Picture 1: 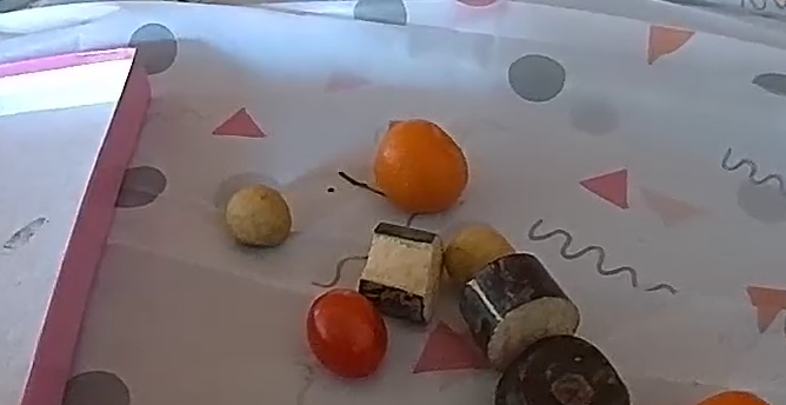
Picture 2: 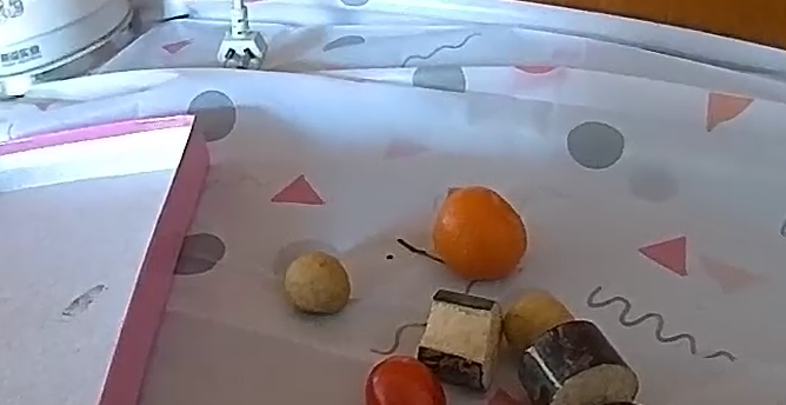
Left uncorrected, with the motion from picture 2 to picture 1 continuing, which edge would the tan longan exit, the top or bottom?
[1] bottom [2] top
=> [2]
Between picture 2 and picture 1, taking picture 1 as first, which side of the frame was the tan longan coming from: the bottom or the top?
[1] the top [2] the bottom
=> [1]
